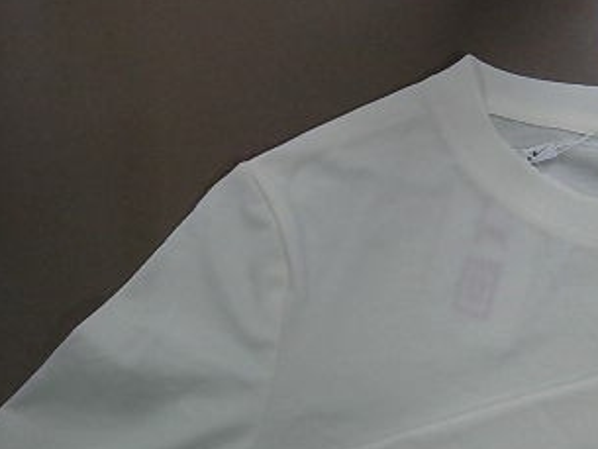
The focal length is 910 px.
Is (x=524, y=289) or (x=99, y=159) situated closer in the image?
(x=524, y=289)

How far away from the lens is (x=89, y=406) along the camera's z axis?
0.448 meters

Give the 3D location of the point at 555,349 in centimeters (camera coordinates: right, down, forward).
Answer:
(12.5, 6.1, 44.2)

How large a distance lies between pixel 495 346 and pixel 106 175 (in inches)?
8.54

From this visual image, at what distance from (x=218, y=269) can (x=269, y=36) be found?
0.429ft

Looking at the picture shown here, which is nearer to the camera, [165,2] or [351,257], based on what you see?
[351,257]

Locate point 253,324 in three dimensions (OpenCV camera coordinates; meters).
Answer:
(-0.022, 0.050, 0.453)

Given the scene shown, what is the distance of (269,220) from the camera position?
0.465 m

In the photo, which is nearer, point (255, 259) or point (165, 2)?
point (255, 259)

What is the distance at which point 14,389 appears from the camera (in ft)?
1.491

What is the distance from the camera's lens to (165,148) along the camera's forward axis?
0.478 metres

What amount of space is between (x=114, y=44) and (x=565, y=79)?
24.3cm

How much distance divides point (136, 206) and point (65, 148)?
0.051m

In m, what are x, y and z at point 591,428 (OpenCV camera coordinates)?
(0.139, 0.097, 0.431)

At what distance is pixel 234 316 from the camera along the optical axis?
45.4 cm

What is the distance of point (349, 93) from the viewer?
479mm

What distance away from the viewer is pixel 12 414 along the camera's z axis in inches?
17.70

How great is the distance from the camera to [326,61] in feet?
1.589

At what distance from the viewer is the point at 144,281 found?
0.462m

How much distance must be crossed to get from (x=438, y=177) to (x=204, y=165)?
0.121m
